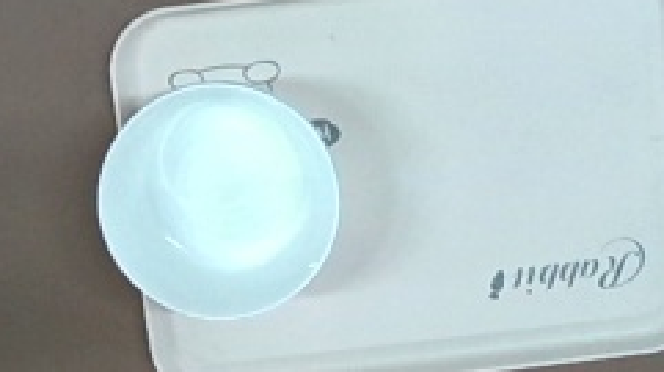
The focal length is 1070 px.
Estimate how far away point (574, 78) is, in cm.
57.1
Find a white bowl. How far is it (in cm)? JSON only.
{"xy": [216, 186], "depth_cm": 56.3}
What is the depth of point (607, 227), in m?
0.581
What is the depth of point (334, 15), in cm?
56.9
